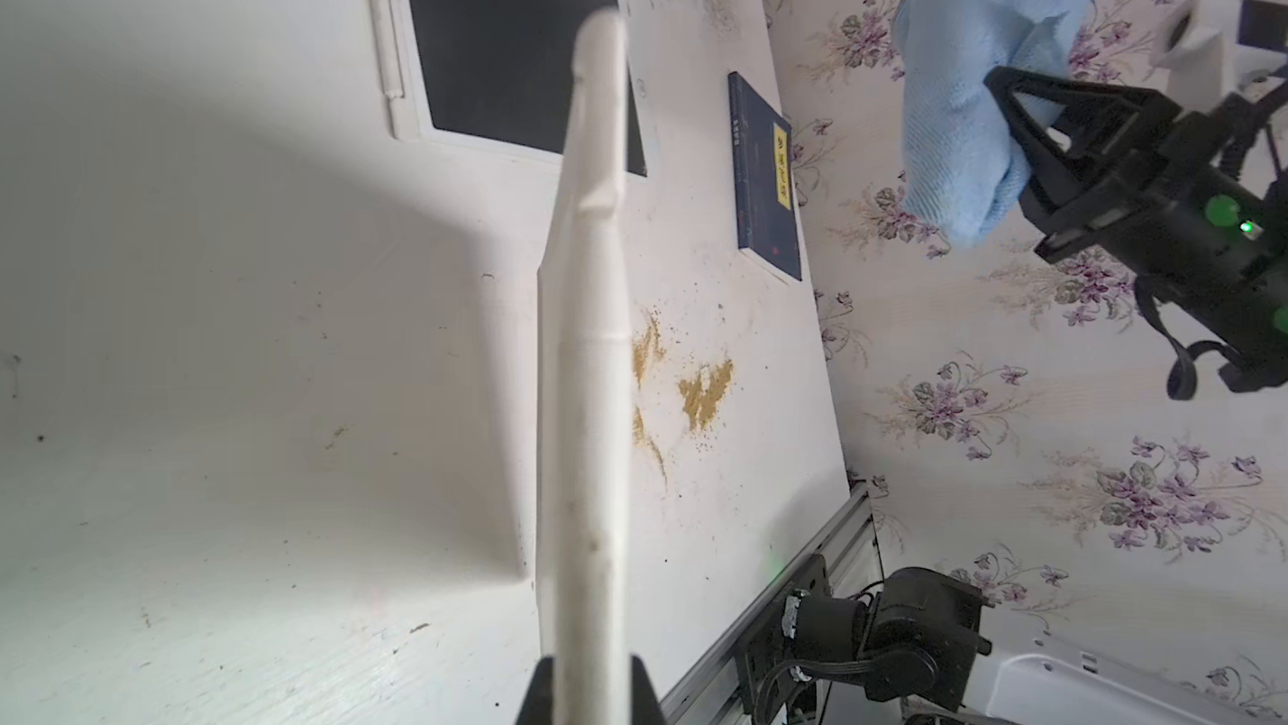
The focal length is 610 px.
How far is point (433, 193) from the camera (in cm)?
30.6
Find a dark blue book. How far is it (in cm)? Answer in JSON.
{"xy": [768, 238], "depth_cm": 62.6}
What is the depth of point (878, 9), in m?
0.759
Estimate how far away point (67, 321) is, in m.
0.187
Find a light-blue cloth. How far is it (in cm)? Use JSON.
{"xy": [996, 1], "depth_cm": 33.8}
